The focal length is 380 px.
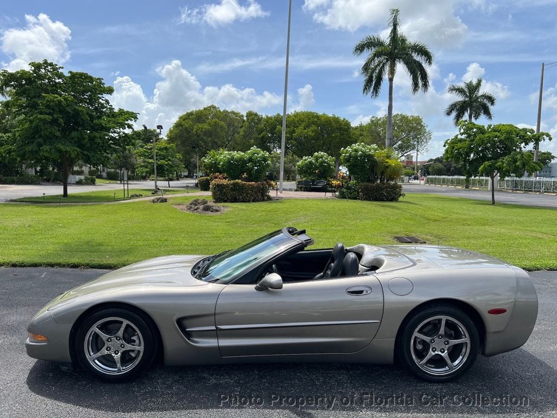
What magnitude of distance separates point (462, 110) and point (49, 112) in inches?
1699

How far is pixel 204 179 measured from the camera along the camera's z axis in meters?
30.3

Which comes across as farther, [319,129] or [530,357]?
[319,129]

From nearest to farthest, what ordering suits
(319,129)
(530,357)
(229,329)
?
(229,329)
(530,357)
(319,129)

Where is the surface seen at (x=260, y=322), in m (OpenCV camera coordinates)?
(-0.14, 0.89, 3.01)

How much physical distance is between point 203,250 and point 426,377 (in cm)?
621

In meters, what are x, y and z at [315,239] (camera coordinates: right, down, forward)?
(0.97, 0.81, 10.14)

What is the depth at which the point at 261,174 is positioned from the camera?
20.0 metres

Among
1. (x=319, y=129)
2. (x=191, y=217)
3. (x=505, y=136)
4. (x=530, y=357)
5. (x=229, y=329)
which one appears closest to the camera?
(x=229, y=329)

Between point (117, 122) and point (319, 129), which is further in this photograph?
point (319, 129)

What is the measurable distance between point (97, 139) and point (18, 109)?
15.8 ft

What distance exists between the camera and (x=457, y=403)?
283cm

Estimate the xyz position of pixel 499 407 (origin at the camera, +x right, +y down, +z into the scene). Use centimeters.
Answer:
(160, 143, 278)

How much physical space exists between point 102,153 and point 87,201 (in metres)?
4.73

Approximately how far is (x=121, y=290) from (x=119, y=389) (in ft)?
2.45

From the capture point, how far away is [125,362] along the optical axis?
307 cm

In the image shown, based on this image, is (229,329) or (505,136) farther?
(505,136)

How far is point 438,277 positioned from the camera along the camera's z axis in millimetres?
3154

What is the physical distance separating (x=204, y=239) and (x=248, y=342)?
7263mm

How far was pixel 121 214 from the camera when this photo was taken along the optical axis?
1509 cm

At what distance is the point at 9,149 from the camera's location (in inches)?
893

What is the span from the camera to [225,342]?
3012 mm

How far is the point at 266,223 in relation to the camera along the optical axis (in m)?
13.2
